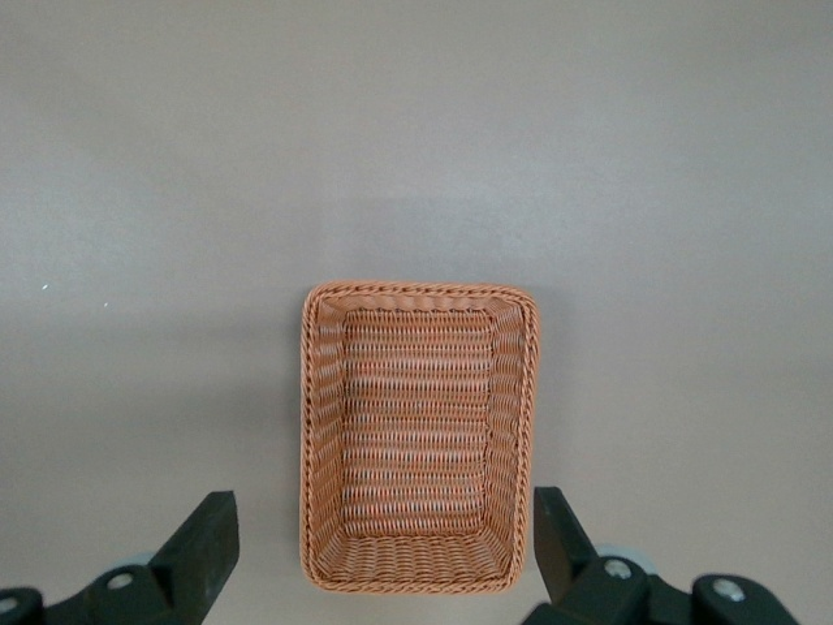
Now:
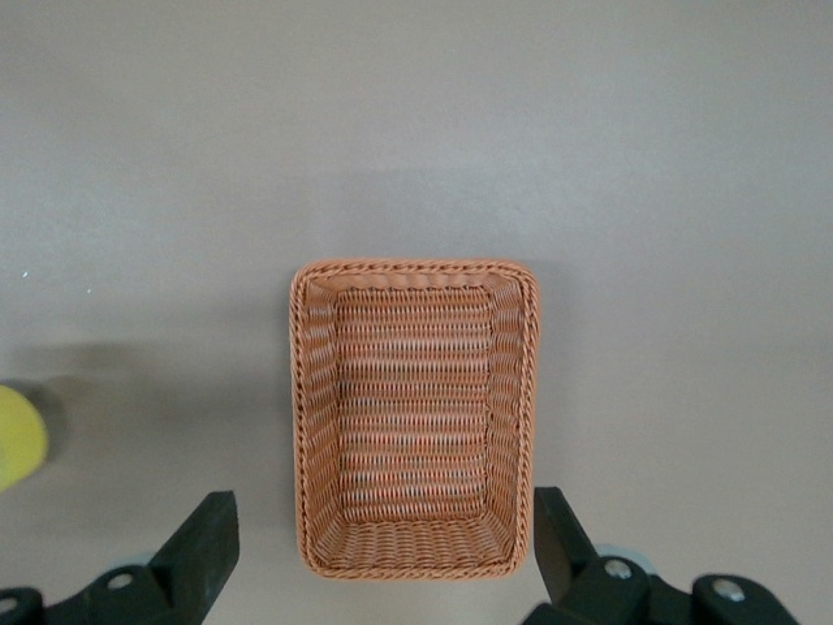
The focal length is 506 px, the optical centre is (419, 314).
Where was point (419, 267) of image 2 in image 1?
[427, 290]
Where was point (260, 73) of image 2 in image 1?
[281, 104]
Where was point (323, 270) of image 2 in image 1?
[335, 290]
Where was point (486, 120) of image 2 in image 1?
[491, 154]
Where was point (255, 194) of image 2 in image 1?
[271, 217]
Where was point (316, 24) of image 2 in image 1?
[335, 60]
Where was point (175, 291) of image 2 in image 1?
[189, 306]
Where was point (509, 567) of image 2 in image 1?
[506, 582]
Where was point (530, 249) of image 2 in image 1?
[531, 275]
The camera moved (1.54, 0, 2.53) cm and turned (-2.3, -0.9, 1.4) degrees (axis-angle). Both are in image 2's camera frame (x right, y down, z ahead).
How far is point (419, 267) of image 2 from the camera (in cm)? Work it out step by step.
In image 1: (427, 290)
Lens distortion: small
Without the rotation = (427, 290) rotated by (2.3, 0.9, -1.4) degrees = (434, 269)
Parallax in x = 434 - 419 = 15 px
Pixels from centre = 434 - 419 = 15 px
Depth = (focal length × move right - pixels from centre × move ahead) / parallax = (506 × 1.54 - 15 × 2.53) / 15 = (779.24 - 37.95) / 15 = 741.29 / 15 = 49.4 cm
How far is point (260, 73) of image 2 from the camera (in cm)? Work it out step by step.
In image 1: (281, 104)
Lens distortion: small
Without the rotation = (281, 104) rotated by (2.3, 0.9, -1.4) degrees = (282, 84)
Parallax in x = 282 - 260 = 22 px
Pixels from centre = 282 - 419 = -137 px
Depth = (focal length × move right - pixels from centre × move ahead) / parallax = (506 × 1.54 - (-137) × 2.53) / 22 = (779.24 - (-346.61)) / 22 = 1125.85 / 22 = 51.2 cm
